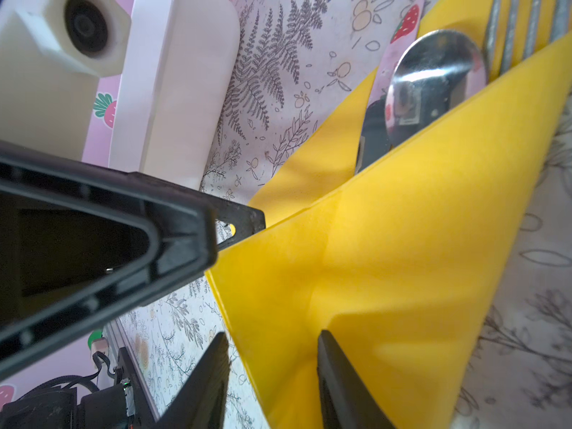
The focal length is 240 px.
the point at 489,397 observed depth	3.5 inches.
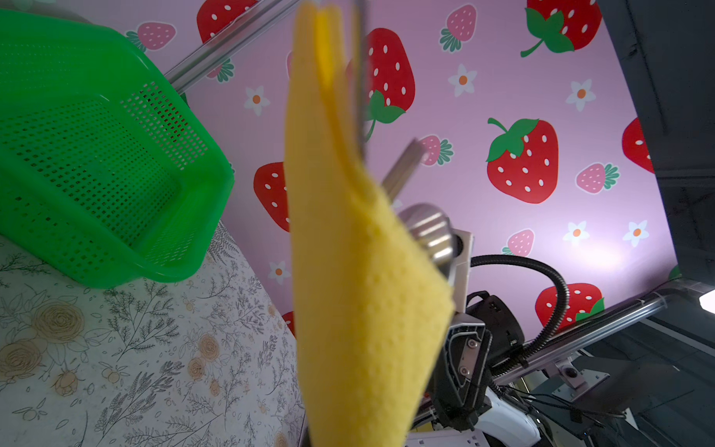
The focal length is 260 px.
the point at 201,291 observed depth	16.9 inches.
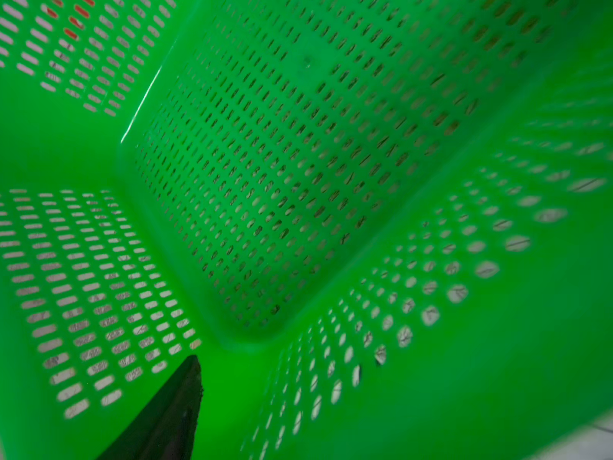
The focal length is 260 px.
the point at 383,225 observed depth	5.8 inches.
